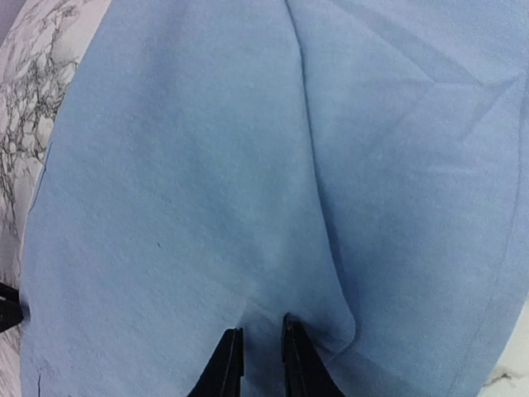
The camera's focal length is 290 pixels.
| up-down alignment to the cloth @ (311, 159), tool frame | up 5.6 cm |
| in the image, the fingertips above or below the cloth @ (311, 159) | below |
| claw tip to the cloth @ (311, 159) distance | 6.8 cm |
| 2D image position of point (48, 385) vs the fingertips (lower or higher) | lower |
